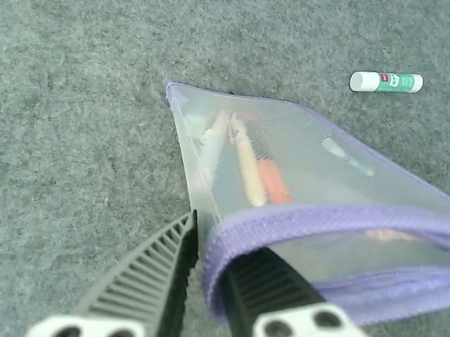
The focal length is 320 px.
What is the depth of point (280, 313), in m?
0.08
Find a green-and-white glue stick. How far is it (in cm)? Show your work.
Position in the image: (363, 81)
Opposite edges: (386, 73), (386, 91)
Span in the image = 91 − 73 = 18 px
Physical span ≈ 1.9 cm
Distance from the camera = focal length × physical span / span in the image = 320 × 1.9 / 18 = 33.8 cm
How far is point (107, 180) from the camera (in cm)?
25.5
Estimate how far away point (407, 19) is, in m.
0.37
